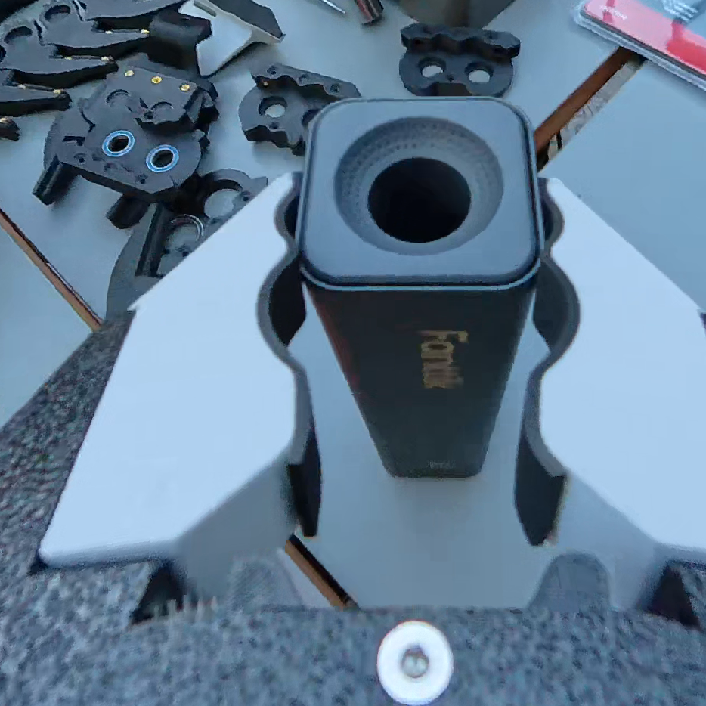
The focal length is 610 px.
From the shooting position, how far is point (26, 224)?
1.205 ft

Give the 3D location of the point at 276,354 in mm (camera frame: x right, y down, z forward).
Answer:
(-10, -1, 88)

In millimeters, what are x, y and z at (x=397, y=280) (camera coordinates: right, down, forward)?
(8, -14, 108)

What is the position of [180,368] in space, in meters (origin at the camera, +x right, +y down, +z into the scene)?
(-0.023, 0.001, 0.088)

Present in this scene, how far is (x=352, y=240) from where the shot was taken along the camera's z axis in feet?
0.37

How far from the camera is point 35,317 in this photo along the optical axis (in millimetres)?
322

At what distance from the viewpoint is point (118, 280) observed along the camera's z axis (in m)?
0.32

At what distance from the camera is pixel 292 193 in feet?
0.39

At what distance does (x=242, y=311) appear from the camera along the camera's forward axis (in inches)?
3.76

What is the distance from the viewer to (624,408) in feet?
0.25

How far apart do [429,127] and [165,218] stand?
237 millimetres

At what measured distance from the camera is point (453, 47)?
0.35m

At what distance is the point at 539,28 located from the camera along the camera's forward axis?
36.3 centimetres
